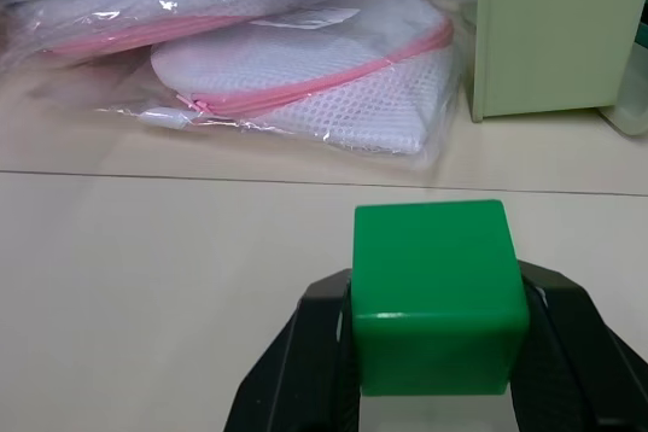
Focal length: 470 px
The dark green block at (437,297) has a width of 0.027 m.
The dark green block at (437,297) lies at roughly 0.075 m from the camera.
